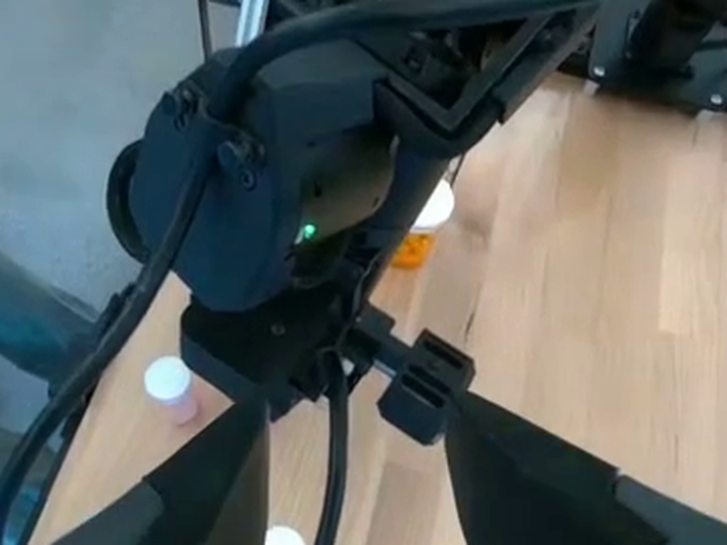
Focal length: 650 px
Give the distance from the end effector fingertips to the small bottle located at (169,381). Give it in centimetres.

It measures 28.2 centimetres.

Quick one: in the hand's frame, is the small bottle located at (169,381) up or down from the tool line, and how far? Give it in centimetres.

You'd move 11.4 centimetres down.

